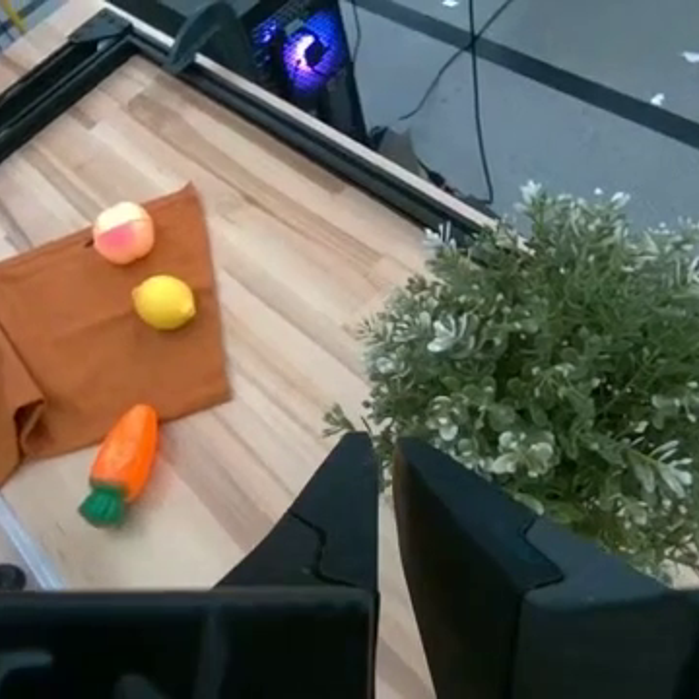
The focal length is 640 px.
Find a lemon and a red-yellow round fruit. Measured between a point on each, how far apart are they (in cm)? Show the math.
Lemon: at (164, 301), depth ≈ 50.2 cm
Red-yellow round fruit: at (123, 232), depth ≈ 54.6 cm
Gap in the image plane ≈ 7.8 cm
Depth gap = 54.6 − 50.2 = 4.4 cm
Total distance = √(gap in the image plane² + depth gap²) = √(7.8² + 4.4²) = 9.0 cm
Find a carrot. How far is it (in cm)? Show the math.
Position in the image: (115, 463)
Edges: (94, 525), (153, 407)
Apparent size = √((153 − 94)² + (525 − 407)²) = 132 px
Actual size ≈ 9.3 cm
Distance from the camera = focal length × actual size / apparent size = 640 × 9.3 / 132 = 45.1 cm
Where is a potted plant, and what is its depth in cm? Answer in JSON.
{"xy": [597, 379], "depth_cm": 22.3}
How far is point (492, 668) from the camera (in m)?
0.063
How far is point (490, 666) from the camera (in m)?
0.063
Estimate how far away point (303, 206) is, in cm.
56.3
